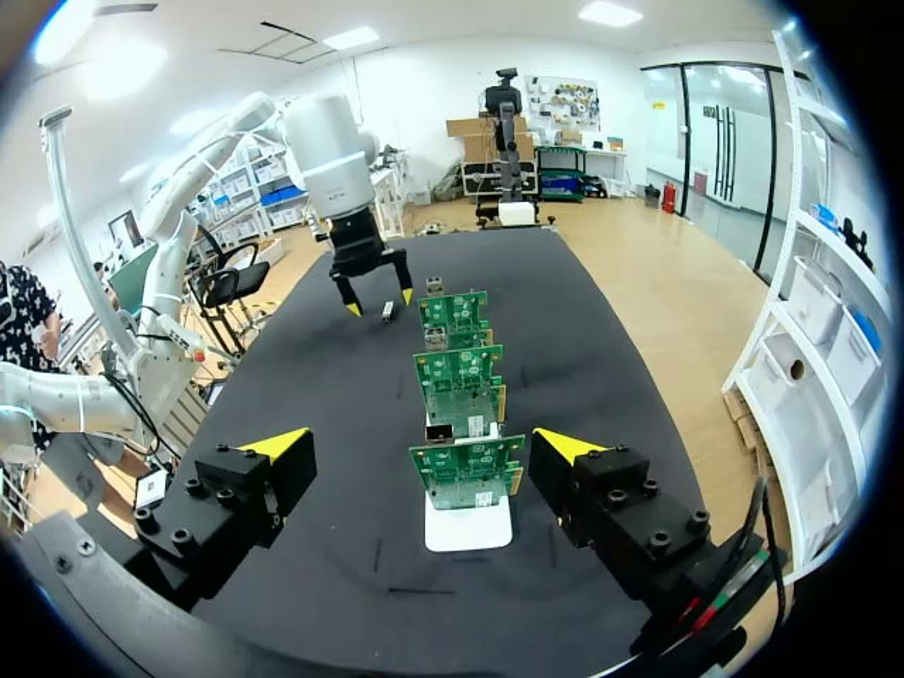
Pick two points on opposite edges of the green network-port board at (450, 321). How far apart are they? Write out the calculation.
Physical size ≈ 5.8 cm
Edge pixels: (422, 325), (481, 318)
Apparent size = √((481 - 422)² + (325 - 318)²) = 59 px
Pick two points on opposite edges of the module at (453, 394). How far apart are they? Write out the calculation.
Physical size ≈ 6.6 cm
Edge pixels: (424, 397), (504, 389)
Apparent size = √((504 - 424)² + (397 - 389)²) = 80 px
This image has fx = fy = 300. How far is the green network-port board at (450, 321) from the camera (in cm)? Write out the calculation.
Depth = focal length · physical size / apparent size = 300 · 5.8 / 59 = 29.5 cm
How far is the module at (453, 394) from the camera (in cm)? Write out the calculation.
Depth = focal length · physical size / apparent size = 300 · 6.6 / 80 = 24.8 cm
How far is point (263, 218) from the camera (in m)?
3.943
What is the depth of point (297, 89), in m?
2.721
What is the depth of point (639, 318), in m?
1.464
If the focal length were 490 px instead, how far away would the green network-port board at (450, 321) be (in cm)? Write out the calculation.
Depth = focal length · physical size / apparent size = 490 · 5.8 / 59 = 48.2 cm
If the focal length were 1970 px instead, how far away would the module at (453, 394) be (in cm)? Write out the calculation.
Depth = focal length · physical size / apparent size = 1970 · 6.6 / 80 = 162.5 cm
